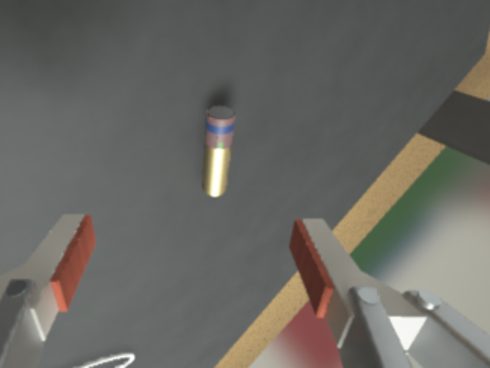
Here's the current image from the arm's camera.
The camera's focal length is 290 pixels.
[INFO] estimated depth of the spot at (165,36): 5.4 in
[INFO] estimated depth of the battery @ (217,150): 7.5 in
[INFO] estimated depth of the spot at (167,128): 6.8 in
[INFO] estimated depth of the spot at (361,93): 12.2 in
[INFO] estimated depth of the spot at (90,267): 7.8 in
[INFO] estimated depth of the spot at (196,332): 16.0 in
